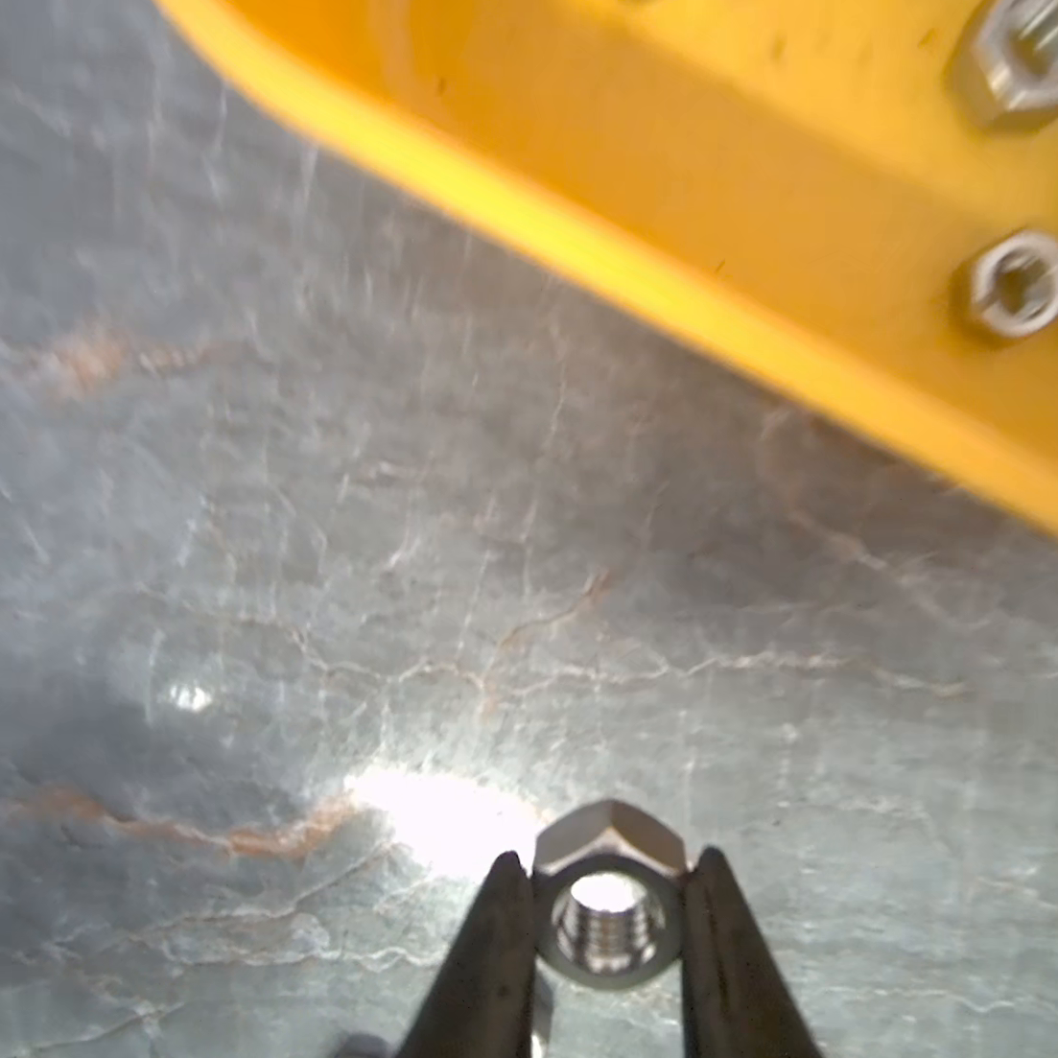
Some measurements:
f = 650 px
For the small silver hexagonal metal nut near 610,863, the width is 2.1 centimeters.
In this image, the depth of the small silver hexagonal metal nut near 610,863 is roughly 8.8 centimeters.
